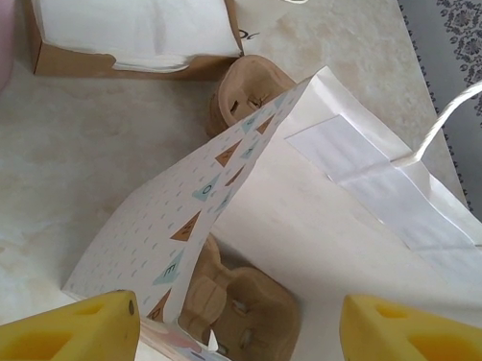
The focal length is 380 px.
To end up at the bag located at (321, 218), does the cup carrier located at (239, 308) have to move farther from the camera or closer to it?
closer
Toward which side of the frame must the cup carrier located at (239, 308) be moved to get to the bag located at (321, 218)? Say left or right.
right
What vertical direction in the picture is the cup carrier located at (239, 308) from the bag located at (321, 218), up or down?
down
